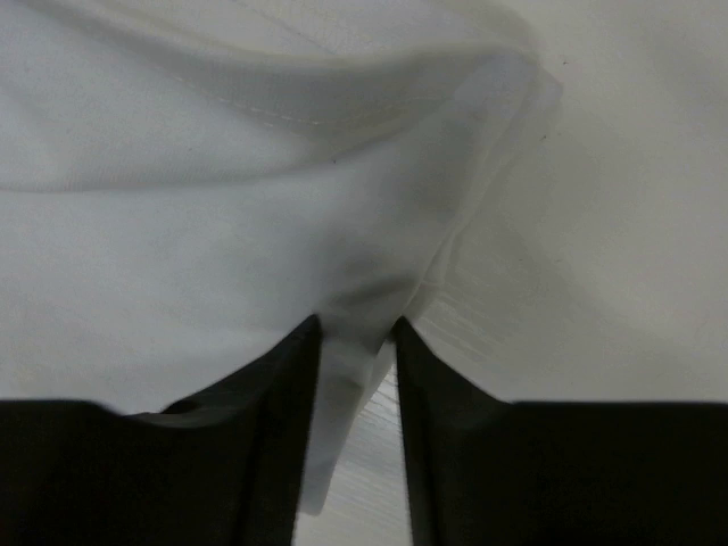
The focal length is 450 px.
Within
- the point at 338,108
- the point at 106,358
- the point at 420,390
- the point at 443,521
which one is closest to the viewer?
the point at 443,521

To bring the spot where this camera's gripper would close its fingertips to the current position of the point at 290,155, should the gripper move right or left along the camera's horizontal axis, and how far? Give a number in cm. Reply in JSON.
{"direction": "left", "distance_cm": 1.9}

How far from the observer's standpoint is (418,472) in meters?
0.080

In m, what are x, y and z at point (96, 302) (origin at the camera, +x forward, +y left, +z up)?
(0.142, 0.090, -0.010)

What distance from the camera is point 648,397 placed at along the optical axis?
0.185 metres

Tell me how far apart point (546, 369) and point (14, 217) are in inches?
7.39

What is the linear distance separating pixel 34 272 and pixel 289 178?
0.277 feet

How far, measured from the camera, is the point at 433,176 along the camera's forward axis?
0.139 metres

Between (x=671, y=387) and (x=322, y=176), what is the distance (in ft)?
0.549

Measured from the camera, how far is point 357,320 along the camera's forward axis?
154mm

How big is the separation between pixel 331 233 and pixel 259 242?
23 millimetres

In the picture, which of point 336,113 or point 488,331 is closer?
point 336,113

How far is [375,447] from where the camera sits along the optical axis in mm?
180

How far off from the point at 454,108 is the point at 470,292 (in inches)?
2.46

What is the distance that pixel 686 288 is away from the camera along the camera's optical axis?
6.60 inches

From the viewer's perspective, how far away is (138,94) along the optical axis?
0.406 feet

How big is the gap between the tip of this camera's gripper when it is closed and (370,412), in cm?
4.3

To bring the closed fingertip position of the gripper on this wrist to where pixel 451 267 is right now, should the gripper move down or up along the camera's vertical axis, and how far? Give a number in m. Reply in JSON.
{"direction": "up", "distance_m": 0.020}

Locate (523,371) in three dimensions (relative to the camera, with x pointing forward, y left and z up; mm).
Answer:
(174, -58, -40)

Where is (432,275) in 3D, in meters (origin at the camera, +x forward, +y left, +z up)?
(0.153, -0.020, -0.002)

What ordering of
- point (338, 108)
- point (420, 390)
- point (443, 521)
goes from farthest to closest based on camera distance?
1. point (338, 108)
2. point (420, 390)
3. point (443, 521)

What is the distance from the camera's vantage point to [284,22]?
0.121m

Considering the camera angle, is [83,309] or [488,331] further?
[488,331]

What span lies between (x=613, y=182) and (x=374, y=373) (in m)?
0.106

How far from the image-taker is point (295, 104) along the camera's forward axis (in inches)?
5.06

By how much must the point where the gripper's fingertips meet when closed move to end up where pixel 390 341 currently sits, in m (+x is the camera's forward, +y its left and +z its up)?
(0.011, -0.012, -0.007)

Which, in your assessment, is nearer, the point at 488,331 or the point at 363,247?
the point at 363,247
